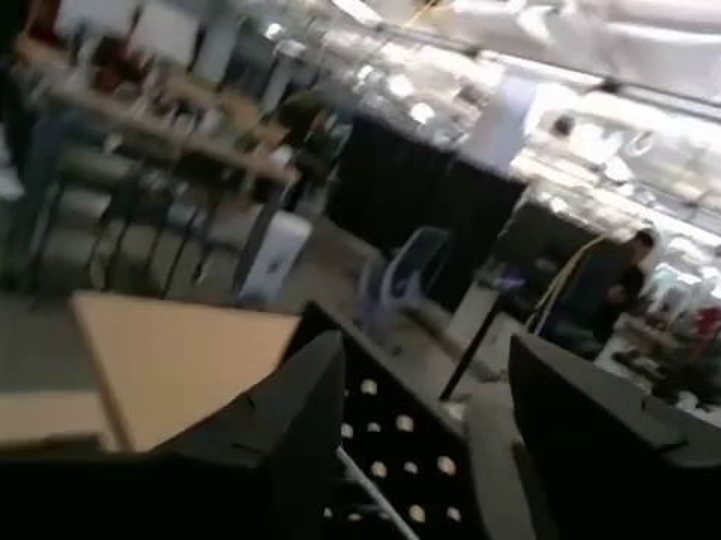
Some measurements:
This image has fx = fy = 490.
**I'd like to know how much farther the point at column 191, row 143 is than the point at column 8, row 50 from where the camera is.**
about 150 cm

**I'd like to know how much farther the point at column 478, row 90 is than the point at column 2, row 186 from where the camera is.**
about 367 cm

**I'd like to know how much farther the point at column 187, row 273 is than the point at column 398, row 383 from where the camera is.**
about 280 cm

**Camera-to-point at column 113, row 249 range?**
about 262 cm

**How much is the distance from the point at column 8, row 50 to the point at column 187, row 273?**
about 212 cm

